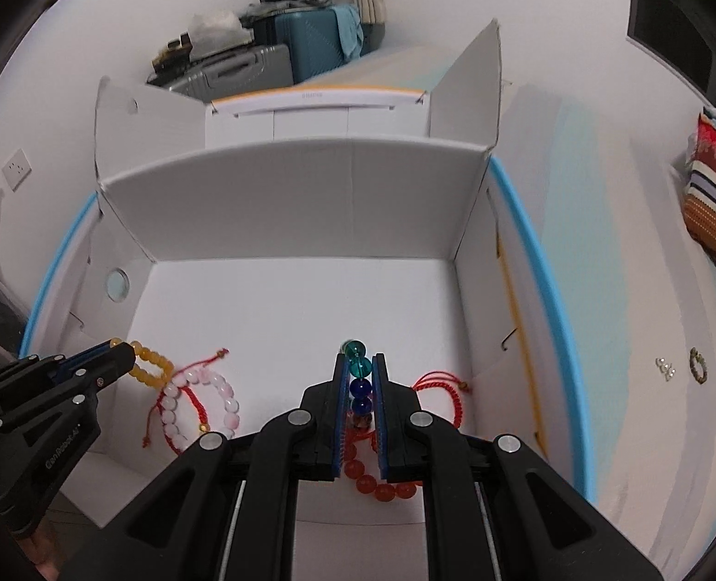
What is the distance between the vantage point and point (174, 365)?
0.671ft

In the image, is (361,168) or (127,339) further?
(127,339)

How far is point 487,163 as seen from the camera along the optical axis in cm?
16.1

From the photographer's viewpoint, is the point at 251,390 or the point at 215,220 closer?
the point at 251,390

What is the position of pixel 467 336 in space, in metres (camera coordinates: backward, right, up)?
(-0.213, 0.087, -0.036)

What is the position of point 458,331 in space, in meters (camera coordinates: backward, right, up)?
(-0.218, 0.081, -0.033)

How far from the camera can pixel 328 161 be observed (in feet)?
0.58

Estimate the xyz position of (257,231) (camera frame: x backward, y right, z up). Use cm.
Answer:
(-23.3, -8.7, 5.1)

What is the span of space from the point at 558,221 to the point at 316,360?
1.148 feet

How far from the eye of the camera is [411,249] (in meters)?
0.25

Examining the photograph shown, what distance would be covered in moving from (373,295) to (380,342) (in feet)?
0.14

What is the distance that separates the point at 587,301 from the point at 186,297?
41.3cm

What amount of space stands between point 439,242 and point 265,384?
0.18 metres

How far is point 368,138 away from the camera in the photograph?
0.16m

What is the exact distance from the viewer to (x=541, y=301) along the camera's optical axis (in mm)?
109

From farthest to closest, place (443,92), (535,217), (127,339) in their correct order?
(535,217), (443,92), (127,339)

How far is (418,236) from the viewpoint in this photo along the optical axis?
233 millimetres

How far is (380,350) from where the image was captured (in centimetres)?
21.2

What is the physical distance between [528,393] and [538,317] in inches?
1.51

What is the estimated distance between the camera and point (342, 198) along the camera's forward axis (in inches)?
7.96

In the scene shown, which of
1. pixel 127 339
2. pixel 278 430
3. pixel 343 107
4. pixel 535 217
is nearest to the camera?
pixel 278 430

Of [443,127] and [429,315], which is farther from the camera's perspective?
[443,127]

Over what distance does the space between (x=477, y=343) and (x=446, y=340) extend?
2.9cm
